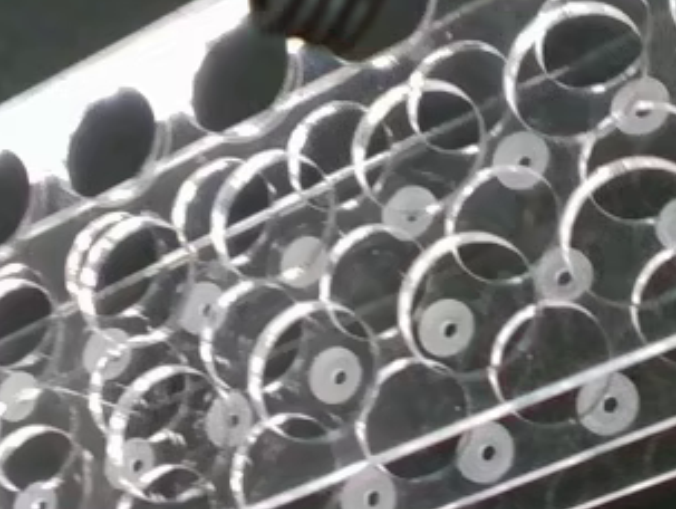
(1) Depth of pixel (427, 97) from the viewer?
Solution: 26.5 cm.
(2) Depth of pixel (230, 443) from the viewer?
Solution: 26.2 cm.
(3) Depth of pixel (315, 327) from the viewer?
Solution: 26.1 cm.
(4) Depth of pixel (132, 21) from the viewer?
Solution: 31.0 cm.
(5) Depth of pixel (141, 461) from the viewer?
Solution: 26.8 cm.
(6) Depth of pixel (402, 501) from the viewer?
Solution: 24.5 cm.
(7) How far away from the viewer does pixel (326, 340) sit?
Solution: Estimated at 25.9 cm.
